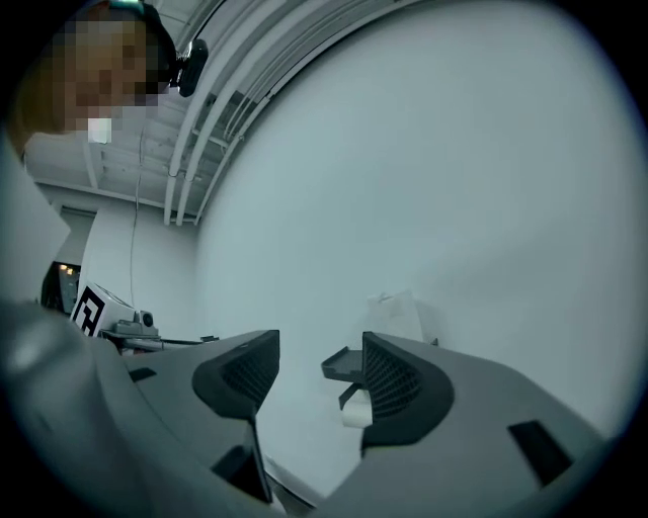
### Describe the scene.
Two gripper fingers with dark textured pads reach toward a plain pale wall, with a small white object near the right finger. At the upper left is a person with a blurred face wearing headgear, beneath a ceiling with exposed pipes. A box with a black-and-white square marker sits at the left.

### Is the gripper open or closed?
Open

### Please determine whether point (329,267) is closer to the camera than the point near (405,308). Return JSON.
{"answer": false}

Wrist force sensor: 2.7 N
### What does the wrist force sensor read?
The wrist force sensor reads 2.7 N.

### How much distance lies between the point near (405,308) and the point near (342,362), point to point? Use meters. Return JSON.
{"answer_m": 0.140}

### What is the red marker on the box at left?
The marker is black and white, not red.

